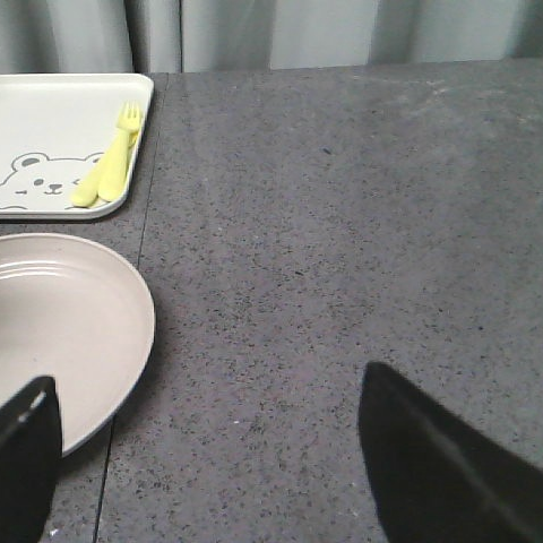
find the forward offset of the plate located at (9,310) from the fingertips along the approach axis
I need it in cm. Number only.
26.0
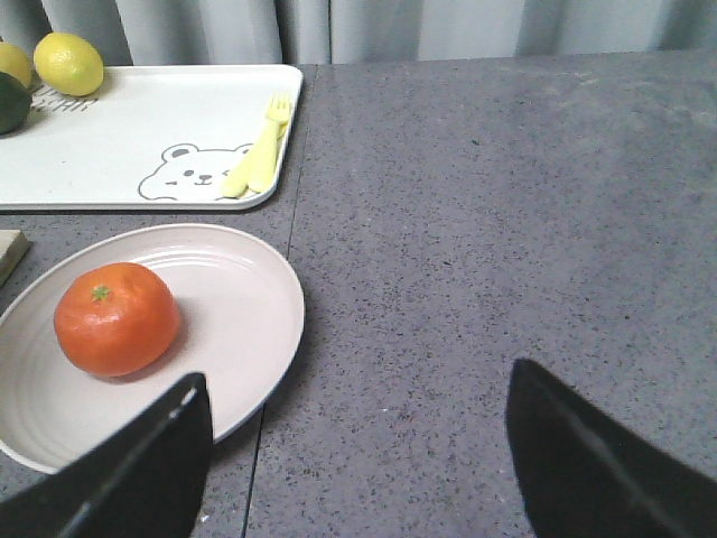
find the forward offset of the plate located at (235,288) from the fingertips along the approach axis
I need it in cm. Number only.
26.7
